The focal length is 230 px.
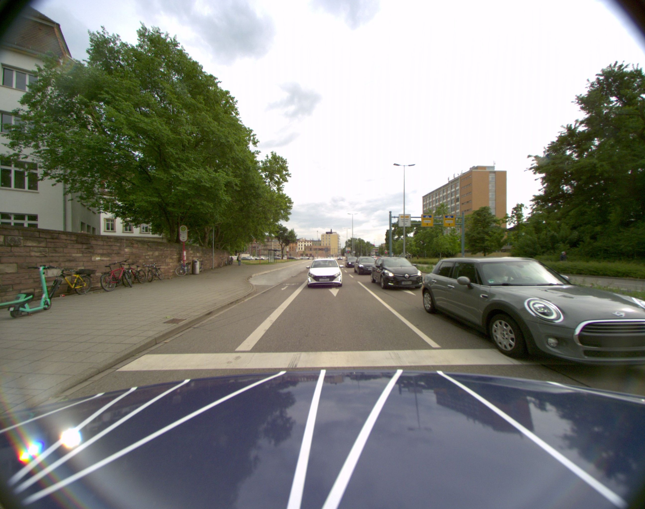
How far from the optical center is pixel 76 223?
1726 centimetres

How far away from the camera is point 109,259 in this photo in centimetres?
978

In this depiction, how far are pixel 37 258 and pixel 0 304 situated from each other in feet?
4.97

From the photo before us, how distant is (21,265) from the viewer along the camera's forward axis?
6605 mm

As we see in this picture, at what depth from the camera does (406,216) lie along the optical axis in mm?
32115

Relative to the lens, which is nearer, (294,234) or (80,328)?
(80,328)

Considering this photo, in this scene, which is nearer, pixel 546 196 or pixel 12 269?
pixel 12 269

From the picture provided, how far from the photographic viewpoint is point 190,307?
279 inches

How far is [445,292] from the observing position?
491 centimetres

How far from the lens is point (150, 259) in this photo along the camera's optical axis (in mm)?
12599

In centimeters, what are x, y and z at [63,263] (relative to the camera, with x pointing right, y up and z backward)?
(-900, -21, -784)

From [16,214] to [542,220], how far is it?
54.7 meters

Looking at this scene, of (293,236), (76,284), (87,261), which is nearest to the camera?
(76,284)

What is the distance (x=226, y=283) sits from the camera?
1307cm

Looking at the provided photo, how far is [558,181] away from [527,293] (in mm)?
26982

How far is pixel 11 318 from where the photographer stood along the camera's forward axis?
18.3 ft

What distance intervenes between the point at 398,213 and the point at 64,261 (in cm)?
3171

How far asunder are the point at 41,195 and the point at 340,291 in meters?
21.4

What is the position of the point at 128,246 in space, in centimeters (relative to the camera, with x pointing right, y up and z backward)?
(-939, 51, -1088)

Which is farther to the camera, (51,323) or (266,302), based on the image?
(266,302)

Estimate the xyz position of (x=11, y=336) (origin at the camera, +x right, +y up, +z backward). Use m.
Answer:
(-6.10, -1.55, -4.43)

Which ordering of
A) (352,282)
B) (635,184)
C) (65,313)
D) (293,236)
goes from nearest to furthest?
1. (65,313)
2. (352,282)
3. (635,184)
4. (293,236)

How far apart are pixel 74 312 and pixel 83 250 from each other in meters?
3.64
